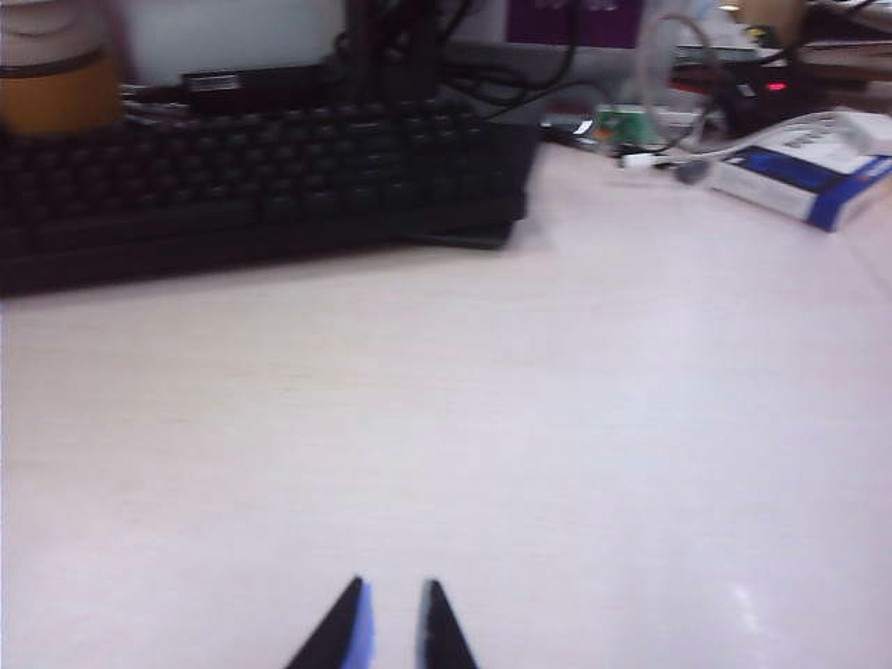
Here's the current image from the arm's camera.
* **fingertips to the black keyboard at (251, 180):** 34.5 centimeters
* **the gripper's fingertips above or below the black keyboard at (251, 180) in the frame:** below
